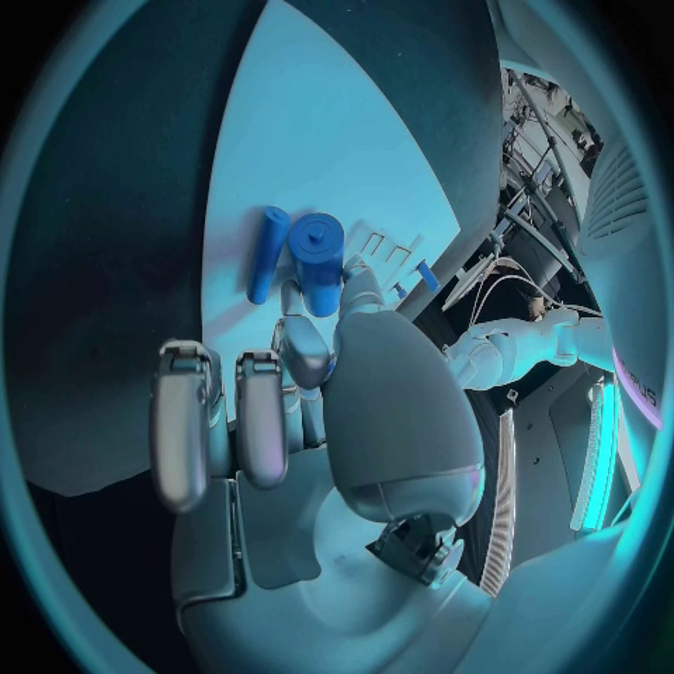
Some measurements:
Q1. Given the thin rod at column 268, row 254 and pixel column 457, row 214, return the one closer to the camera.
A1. thin rod at column 268, row 254

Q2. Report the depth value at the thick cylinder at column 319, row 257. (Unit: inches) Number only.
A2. 4.1

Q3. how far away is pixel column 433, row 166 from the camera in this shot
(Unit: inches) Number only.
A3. 5.3

